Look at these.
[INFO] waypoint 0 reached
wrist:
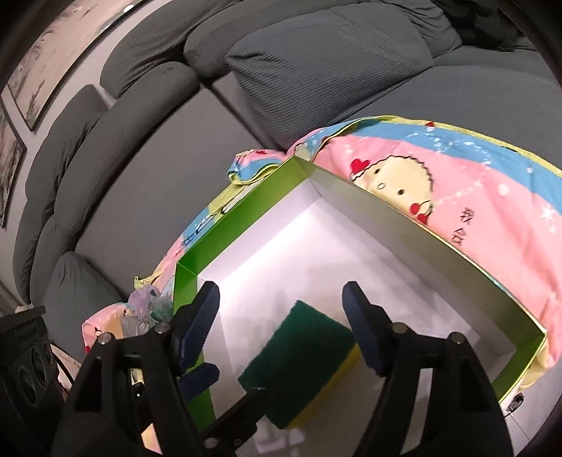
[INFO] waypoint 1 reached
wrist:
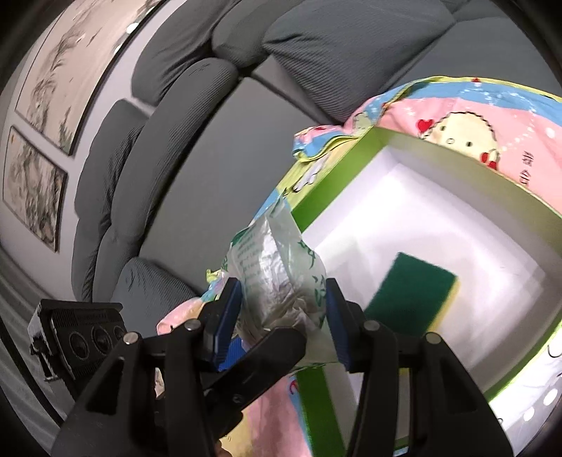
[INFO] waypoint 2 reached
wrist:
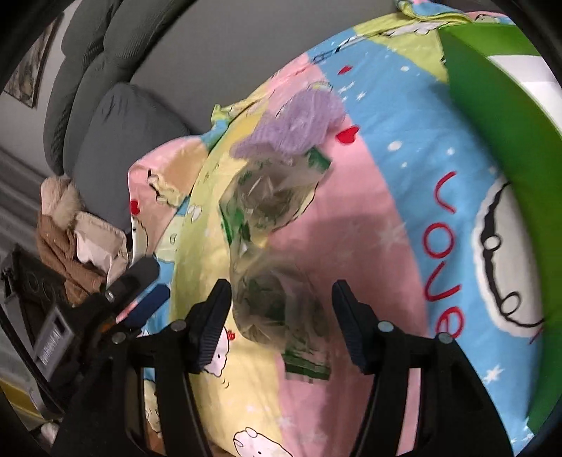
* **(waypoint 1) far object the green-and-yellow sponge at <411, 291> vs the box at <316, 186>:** box
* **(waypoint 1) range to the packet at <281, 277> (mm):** 96
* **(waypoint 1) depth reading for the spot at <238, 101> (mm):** 559
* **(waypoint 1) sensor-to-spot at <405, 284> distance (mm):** 149
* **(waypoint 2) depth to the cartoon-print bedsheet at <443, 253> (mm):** 104
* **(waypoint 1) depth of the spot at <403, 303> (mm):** 142
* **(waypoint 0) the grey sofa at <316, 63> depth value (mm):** 375
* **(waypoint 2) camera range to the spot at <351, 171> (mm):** 175
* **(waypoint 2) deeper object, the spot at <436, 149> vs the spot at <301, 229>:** spot at <301, 229>
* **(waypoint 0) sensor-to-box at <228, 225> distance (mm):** 264
